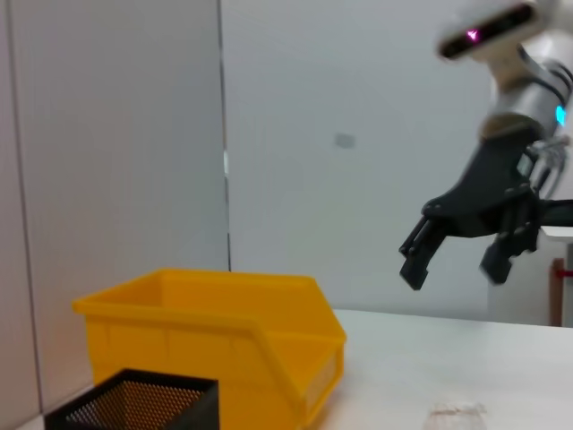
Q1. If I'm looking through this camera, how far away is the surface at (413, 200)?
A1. Roughly 80.6 cm from the viewpoint.

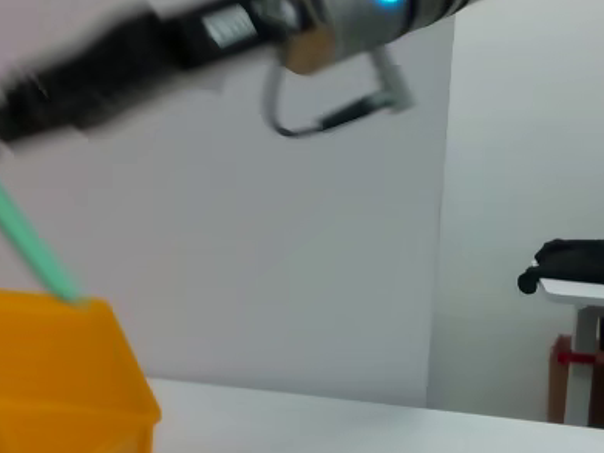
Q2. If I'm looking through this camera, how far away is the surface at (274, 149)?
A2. Roughly 80.2 cm from the viewpoint.

